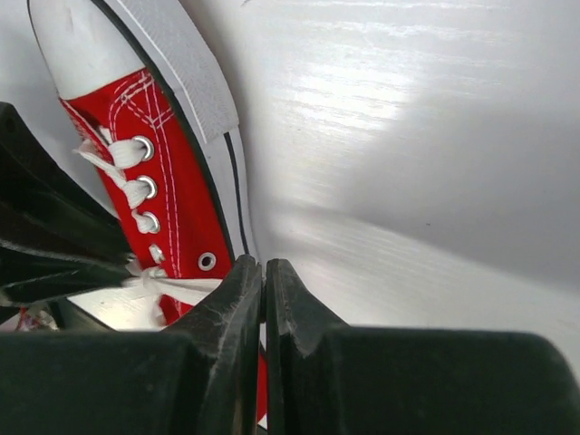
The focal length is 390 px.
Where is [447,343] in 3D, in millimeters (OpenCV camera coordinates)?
(14, 11, 34)

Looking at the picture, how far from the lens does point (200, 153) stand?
0.510ft

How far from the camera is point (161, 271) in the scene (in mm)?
187

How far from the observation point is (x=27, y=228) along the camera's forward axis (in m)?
0.188

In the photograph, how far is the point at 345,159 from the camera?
0.159m

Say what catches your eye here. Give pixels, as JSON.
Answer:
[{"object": "taut white lace", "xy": [175, 290]}]

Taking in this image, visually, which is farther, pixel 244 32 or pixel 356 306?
pixel 356 306

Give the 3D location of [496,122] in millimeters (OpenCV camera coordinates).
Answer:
(65, -30, 125)

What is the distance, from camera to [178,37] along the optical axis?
14.0 cm

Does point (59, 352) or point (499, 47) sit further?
point (499, 47)

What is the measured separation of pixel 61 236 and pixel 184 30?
0.421 ft

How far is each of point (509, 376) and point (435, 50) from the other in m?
0.115

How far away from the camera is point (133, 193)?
16.7 cm

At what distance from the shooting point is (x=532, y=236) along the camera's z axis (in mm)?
137

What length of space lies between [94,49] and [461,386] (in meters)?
0.160

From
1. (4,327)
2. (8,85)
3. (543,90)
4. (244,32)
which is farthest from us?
(4,327)

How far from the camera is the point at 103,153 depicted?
16.6cm
